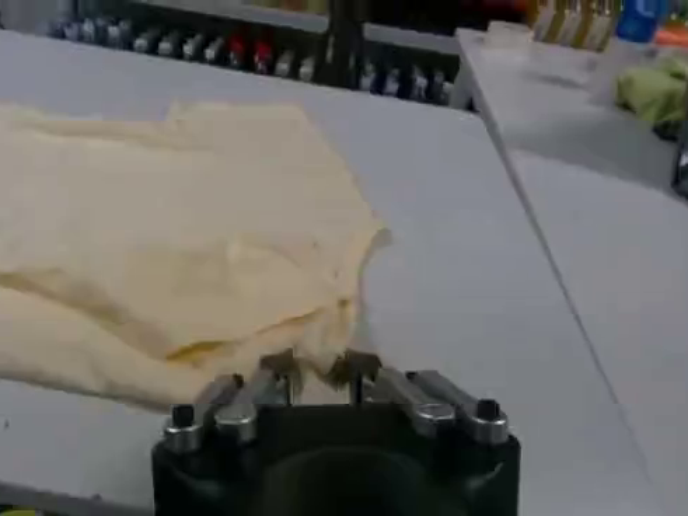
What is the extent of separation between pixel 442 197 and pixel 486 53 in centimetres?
67.8

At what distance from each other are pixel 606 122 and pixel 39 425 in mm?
855

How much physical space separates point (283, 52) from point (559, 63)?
2.685 feet

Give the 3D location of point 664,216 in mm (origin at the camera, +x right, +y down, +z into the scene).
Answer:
(356, -46, 542)

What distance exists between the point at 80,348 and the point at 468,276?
0.29m

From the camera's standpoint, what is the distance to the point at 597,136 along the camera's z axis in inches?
28.15

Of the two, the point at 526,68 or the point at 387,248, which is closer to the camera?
the point at 387,248

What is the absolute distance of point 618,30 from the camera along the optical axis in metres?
0.85

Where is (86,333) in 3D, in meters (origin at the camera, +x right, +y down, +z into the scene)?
(-0.156, 0.045, 0.268)

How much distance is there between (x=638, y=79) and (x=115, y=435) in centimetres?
92.3

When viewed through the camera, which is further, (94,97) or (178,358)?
(94,97)

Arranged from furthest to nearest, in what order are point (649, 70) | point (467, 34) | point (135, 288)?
point (467, 34)
point (649, 70)
point (135, 288)

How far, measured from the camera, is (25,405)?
229 mm

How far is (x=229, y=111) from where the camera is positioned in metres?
0.55

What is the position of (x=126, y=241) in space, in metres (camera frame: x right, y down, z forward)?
(-0.165, -0.012, 0.342)

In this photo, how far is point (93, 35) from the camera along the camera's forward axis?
1.33m

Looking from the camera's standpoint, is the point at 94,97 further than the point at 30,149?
Yes

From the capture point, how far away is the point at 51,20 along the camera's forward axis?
4.653 feet

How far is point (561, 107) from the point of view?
0.80 m

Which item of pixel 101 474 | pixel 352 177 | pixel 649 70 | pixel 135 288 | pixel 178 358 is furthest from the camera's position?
pixel 649 70

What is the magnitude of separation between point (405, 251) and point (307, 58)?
4.179ft

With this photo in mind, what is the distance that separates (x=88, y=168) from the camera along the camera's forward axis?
0.41 meters

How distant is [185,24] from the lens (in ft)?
4.96
